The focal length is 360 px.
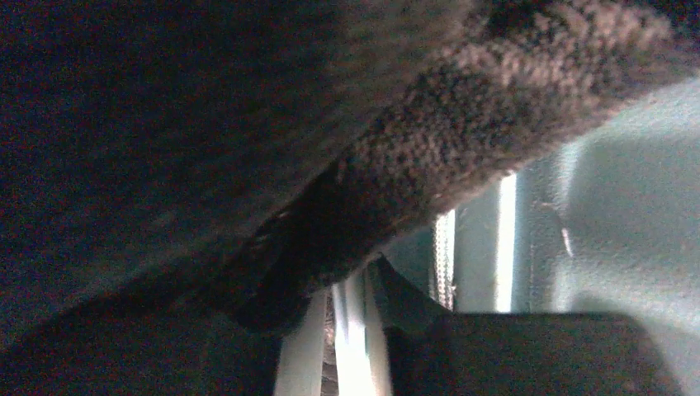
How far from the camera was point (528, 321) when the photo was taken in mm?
33

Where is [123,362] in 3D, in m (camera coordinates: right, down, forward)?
(-0.020, 0.014, 0.031)

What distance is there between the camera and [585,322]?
0.109 feet

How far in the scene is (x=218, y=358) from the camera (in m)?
0.032

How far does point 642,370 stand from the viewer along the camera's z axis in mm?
31

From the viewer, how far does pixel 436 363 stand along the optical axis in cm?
3.5

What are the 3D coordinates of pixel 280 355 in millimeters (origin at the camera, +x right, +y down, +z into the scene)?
(-10, 20, 47)

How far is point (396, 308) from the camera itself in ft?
0.258

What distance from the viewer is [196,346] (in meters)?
0.031

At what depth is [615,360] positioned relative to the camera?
3.1 centimetres

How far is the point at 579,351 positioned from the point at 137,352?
1.55 inches

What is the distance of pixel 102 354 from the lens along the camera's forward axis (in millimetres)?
31

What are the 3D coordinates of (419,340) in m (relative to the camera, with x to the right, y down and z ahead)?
(0.008, 0.016, 0.041)

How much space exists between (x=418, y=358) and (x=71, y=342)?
0.035 m

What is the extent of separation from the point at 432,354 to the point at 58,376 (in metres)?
0.034
